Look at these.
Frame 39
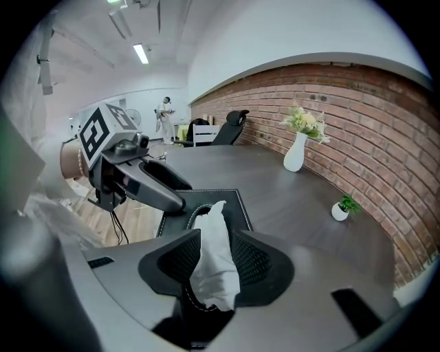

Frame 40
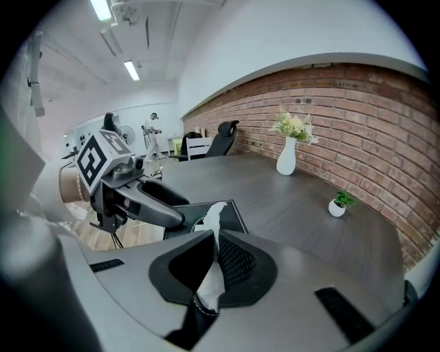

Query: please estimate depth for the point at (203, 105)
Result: It's 1767 mm away.
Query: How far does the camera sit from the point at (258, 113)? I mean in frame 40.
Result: I'd estimate 801 mm.
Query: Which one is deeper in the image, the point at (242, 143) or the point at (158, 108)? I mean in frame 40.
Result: I think the point at (158, 108).
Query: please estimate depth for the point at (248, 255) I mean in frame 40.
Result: Somewhere near 64 mm.
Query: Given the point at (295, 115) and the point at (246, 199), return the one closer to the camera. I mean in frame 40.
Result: The nearer one is the point at (246, 199).
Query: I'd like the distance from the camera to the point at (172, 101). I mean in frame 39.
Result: The camera is 3225 mm from the point at (172, 101).
